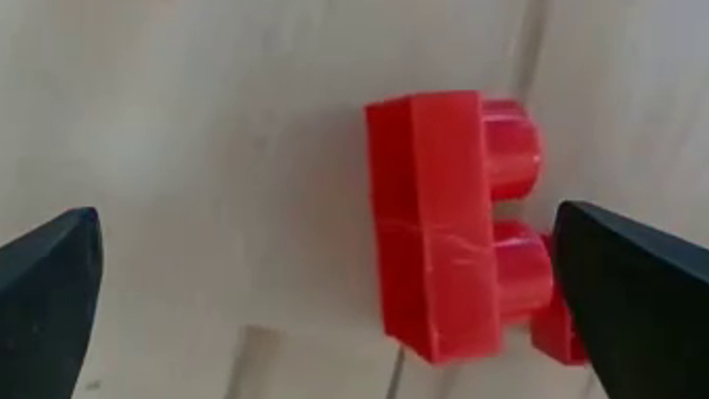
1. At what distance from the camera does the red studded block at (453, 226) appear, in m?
0.164 meters
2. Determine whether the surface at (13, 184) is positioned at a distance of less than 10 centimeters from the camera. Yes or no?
no
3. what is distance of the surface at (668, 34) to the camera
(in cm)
20.7 centimeters
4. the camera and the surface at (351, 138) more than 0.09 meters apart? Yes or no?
yes
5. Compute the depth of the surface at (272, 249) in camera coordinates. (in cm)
18.7 centimeters
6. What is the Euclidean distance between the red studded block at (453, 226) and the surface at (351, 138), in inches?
1.6 inches
